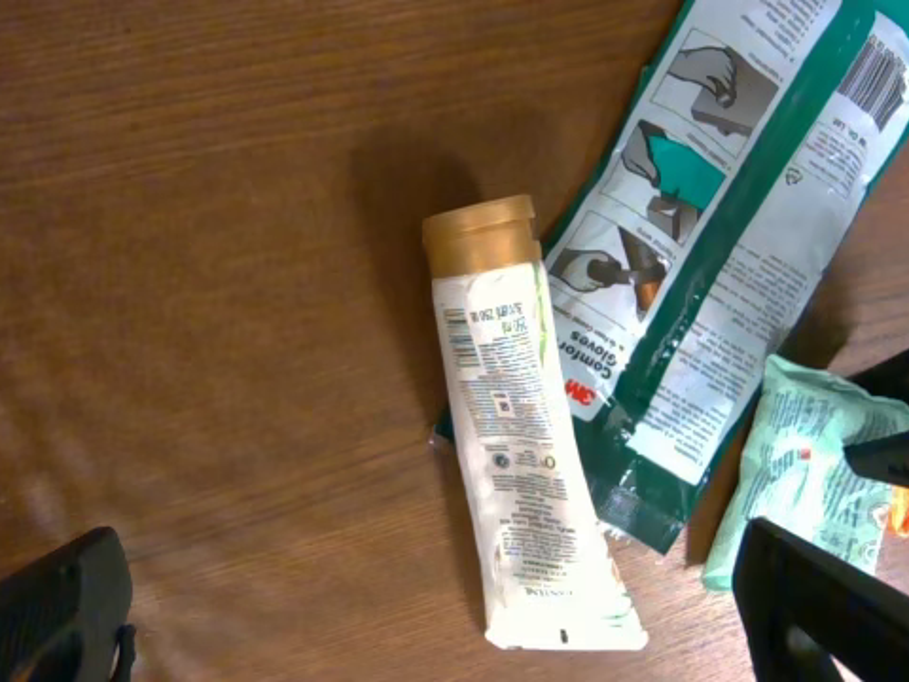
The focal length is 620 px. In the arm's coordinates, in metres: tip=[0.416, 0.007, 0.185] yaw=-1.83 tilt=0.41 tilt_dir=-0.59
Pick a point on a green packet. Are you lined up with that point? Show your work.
Green packet: pixel (802, 489)
Spot straight below the gripper: (374, 383)
Offset right in the picture: about 0.207 m
Offset up in the picture: about -0.051 m
Picture right, in the arm's axes = (cos(yaw), sin(yaw)) = (cos(-1.83), sin(-1.83)) = (-0.256, -0.967)
Picture up, in the arm's axes = (-sin(yaw), cos(yaw)) = (0.967, -0.256)
Move = offset right * picture right + offset up * picture up = 0.207 * (-0.256, -0.967) + (-0.051) * (0.967, -0.256) = (-0.102, -0.187) m
Goal = tip + move = (0.416, 0.007) + (-0.102, -0.187) = (0.314, -0.180) m
Length of the move = sqrt((-0.102)^2 + (-0.187)^2) = 0.213 m
Lined up (within 0.02 m)? 0.213 >= 0.02, so no
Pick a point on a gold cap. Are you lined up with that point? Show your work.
Gold cap: pixel (478, 237)
Spot straight below the gripper: (374, 383)
Offset right in the picture: about 0.038 m
Offset up in the picture: about 0.064 m
Picture right, in the arm's axes = (cos(yaw), sin(yaw)) = (cos(-1.83), sin(-1.83)) = (-0.256, -0.967)
Picture up, in the arm's axes = (-sin(yaw), cos(yaw)) = (0.967, -0.256)
Move = offset right * picture right + offset up * picture up = 0.038 * (-0.256, -0.967) + 0.064 * (0.967, -0.256) = (0.052, -0.053) m
Goal = tip + move = (0.416, 0.007) + (0.052, -0.053) = (0.468, -0.046) m
Length of the move = sqrt(0.052^2 + (-0.053)^2) = 0.074 m
Lined up (within 0.02 m)? 0.074 >= 0.02, so no
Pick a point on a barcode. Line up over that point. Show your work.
Barcode: pixel (873, 86)
Spot straight below the gripper: (374, 383)
Offset right in the picture: about 0.239 m
Offset up in the picture: about 0.145 m
Picture right, in the arm's axes = (cos(yaw), sin(yaw)) = (cos(-1.83), sin(-1.83)) = (-0.256, -0.967)
Picture up, in the arm's axes = (-sin(yaw), cos(yaw)) = (0.967, -0.256)
Move = offset right * picture right + offset up * picture up = 0.239 * (-0.256, -0.967) + 0.145 * (0.967, -0.256) = (0.079, -0.268) m
Goal = tip + move = (0.416, 0.007) + (0.079, -0.268) = (0.495, -0.261) m
Length of the move = sqrt(0.079^2 + (-0.268)^2) = 0.279 m
Already lined up (within 0.02 m)? 0.279 >= 0.02, so no
